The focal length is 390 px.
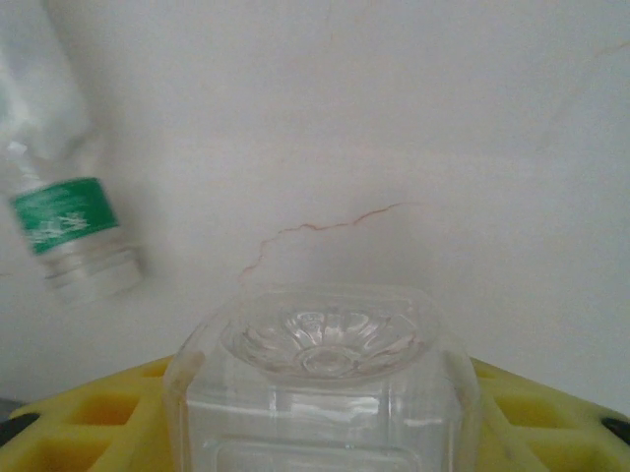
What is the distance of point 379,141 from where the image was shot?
189mm

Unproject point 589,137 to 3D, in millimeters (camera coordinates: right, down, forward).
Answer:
(125, -45, 174)

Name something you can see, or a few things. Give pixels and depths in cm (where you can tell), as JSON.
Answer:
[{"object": "clear bottle", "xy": [330, 339]}, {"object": "white worktop", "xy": [442, 147], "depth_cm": 18.5}, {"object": "green-label bottle", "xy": [69, 221], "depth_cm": 17.8}]

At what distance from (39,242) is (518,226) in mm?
225

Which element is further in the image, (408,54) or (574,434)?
(408,54)

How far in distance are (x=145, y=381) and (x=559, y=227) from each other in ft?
0.60

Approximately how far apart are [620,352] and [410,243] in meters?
0.11

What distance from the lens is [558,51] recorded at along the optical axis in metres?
0.17

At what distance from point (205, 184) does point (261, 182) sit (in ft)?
0.10

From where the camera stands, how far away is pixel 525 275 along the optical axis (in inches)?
7.20

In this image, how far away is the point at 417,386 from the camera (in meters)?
0.07

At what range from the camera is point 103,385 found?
70 millimetres

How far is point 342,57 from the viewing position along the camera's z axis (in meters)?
0.19

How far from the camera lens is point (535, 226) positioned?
0.592 ft

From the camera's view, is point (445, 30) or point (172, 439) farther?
point (445, 30)

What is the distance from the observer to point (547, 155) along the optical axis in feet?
0.58

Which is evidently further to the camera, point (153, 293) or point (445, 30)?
point (153, 293)

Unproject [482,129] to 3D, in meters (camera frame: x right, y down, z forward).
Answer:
(0.080, -0.050, 0.181)
